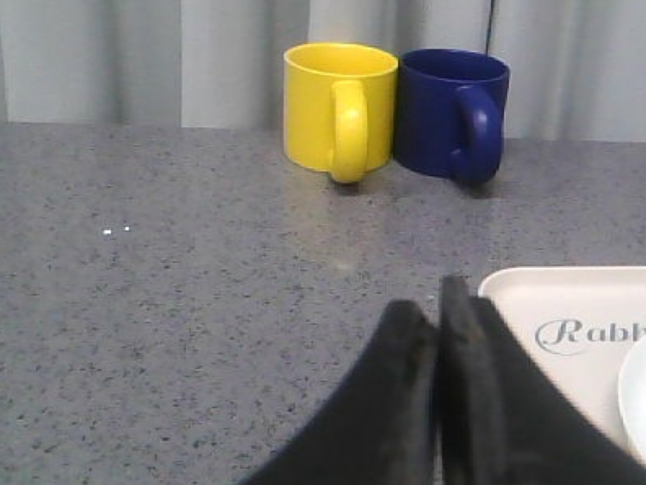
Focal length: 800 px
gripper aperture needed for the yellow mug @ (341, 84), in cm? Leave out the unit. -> 8.4
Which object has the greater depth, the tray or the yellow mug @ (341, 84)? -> yellow mug
